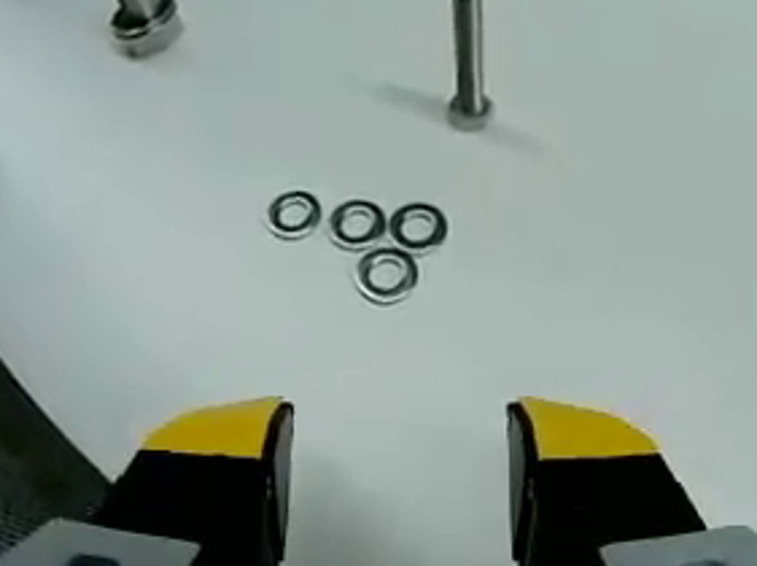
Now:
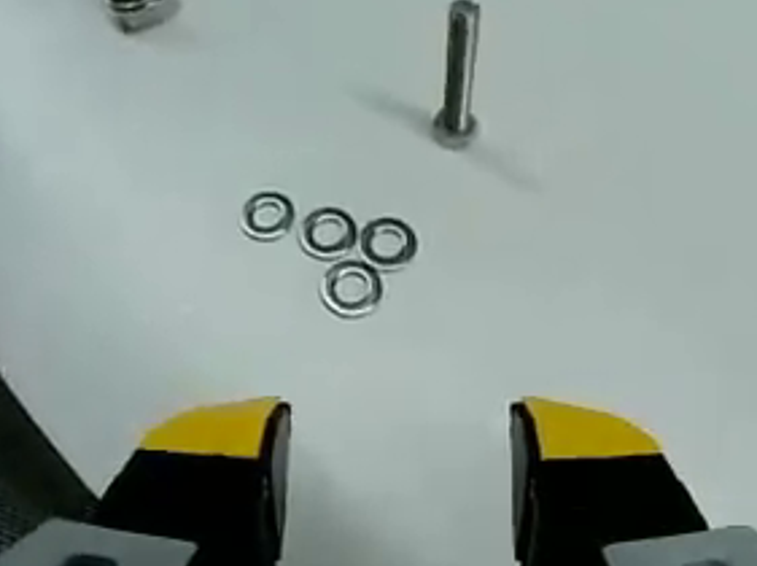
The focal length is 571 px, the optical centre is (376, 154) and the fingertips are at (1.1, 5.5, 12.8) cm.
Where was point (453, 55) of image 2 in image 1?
[461, 35]
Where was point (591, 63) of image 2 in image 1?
[593, 35]
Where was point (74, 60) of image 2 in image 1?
[81, 89]
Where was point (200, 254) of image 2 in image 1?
[223, 264]
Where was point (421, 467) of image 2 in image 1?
[431, 462]
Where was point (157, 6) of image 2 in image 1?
[161, 31]
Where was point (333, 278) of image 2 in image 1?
[367, 267]
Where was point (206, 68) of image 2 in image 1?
[212, 84]
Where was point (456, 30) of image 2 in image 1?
[461, 9]
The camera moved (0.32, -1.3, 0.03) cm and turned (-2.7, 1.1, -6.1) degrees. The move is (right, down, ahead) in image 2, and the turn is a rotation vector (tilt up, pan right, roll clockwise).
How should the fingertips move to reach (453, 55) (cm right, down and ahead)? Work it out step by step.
Same point in image 1: (461, 35)
Lens distortion: small
Corrected for the turn = (461, 35) rotated by (2.7, -1.1, 6.1) degrees = (464, 16)
Shift in y = 16 - 55 = -39 px
Pixels from centre = 16 - 154 = -138 px
Depth = (focal length * move down - pixels from centre * move ahead) / shift = (571 * (-1.3) - (-138) * 0.03) / (-39) = (-742.3 - (-4.14)) / (-39) = -738.16 / (-39) = 18.9 cm
Right of the camera = (x - centre x) * depth / focal length = (453 - 376) * 18.9 / 571 = 2.5 cm
Down from the camera = (y - centre y) * depth / focal length = (55 - 154) * 18.9 / 571 = -3.3 cm
Offset = (right, down, depth) - fingertips = (2.5, -3.3, 18.9) - (1.1, 5.5, 12.8) = (1.4, -8.8, 6.1) cm
Is that point where the fingertips would close? no
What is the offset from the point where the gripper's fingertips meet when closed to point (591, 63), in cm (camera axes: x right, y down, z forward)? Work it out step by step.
Same point in image 1: (593, 35)
Lens distortion: large, but it has little effect on this depth
Corrected for the turn = (593, 35) rotated by (2.7, -1.1, 6.1) degrees = (596, 31)
Shift in y = 31 - 63 = -32 px
Pixels from centre = 31 - 154 = -123 px
Depth = (focal length * move down - pixels from centre * move ahead) / shift = (571 * (-1.3) - (-123) * 0.03) / (-32) = (-742.3 - (-3.69)) / (-32) = -738.61 / (-32) = 23.1 cm
Right of the camera ~ 9.2 cm
Down from the camera ~ -3.9 cm
Offset = (right, down, depth) - fingertips = (9.2, -3.9, 23.1) - (1.1, 5.5, 12.8) = (8.1, -9.4, 10.3) cm
Is that point where the fingertips would close? no
